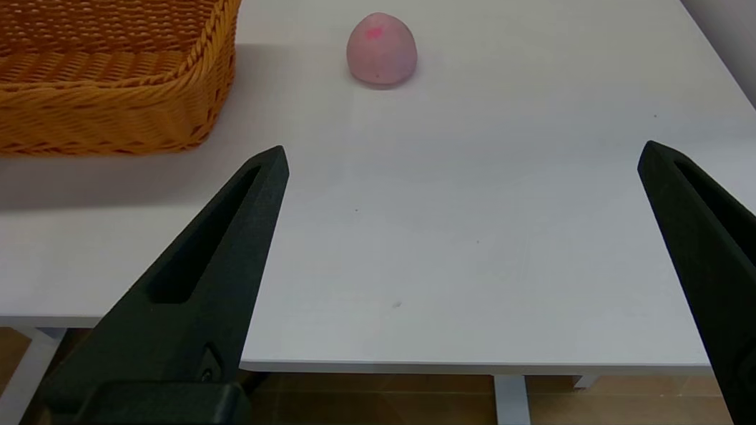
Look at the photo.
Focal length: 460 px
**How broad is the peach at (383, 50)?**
roughly 6.0 cm

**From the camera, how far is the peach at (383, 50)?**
roughly 38.2 cm

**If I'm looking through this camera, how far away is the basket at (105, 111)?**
roughly 30.7 cm

